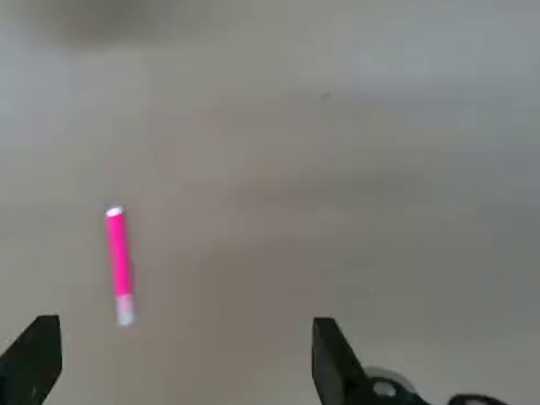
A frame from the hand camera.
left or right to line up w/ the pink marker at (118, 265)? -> left
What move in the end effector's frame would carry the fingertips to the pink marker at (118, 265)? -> 98 mm to the left; 75 mm down; 300 mm forward
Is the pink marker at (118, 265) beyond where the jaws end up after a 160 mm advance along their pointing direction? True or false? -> true
